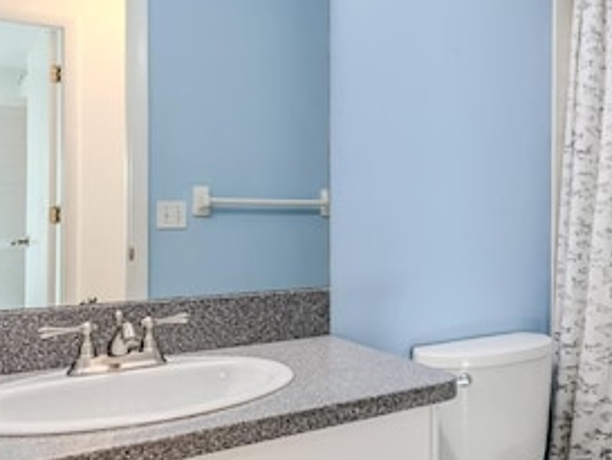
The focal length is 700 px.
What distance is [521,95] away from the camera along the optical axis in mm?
1975

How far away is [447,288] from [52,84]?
3.46 ft

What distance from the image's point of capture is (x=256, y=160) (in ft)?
5.45

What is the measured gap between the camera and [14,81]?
4.68 ft

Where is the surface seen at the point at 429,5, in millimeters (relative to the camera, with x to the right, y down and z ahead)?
(329, -594, 1803)

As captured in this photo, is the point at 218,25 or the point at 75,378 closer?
the point at 75,378

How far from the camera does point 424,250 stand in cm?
183

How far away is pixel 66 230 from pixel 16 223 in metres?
0.09

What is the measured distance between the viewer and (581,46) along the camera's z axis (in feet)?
6.32

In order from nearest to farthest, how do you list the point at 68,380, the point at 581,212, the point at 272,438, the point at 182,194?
the point at 272,438 < the point at 68,380 < the point at 182,194 < the point at 581,212

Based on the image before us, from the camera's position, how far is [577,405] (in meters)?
1.91

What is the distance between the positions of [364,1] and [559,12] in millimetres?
700

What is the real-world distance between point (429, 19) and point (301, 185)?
1.87ft

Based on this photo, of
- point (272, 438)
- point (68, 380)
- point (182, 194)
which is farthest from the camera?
point (182, 194)

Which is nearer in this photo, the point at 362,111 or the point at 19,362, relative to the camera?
the point at 19,362

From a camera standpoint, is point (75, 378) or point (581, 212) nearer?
point (75, 378)

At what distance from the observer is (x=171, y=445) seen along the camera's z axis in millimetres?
1042

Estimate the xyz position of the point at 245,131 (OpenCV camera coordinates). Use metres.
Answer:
(-0.13, -0.23, 1.65)

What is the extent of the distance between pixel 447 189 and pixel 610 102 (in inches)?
20.8

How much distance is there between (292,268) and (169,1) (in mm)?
647

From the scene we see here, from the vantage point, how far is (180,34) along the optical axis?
1583 millimetres

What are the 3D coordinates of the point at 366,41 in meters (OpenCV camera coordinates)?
(0.16, -0.47, 1.72)

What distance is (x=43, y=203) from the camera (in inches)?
57.8
